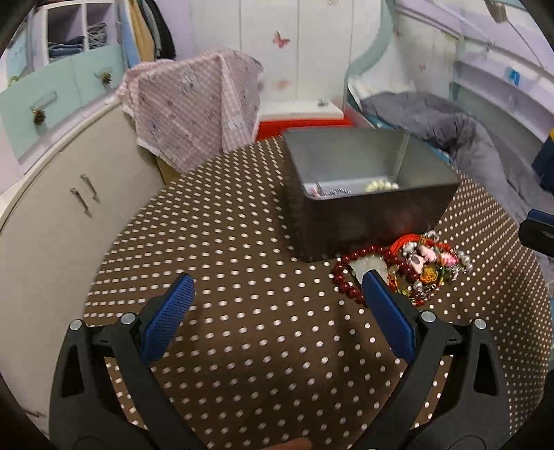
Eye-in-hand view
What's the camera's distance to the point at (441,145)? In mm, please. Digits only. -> 861
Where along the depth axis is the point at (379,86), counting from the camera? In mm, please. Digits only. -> 1317
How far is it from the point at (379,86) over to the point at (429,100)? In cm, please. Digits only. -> 42.2
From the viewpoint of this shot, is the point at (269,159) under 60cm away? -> yes
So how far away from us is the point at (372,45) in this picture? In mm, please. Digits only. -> 1103
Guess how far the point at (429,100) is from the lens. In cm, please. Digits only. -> 105.8
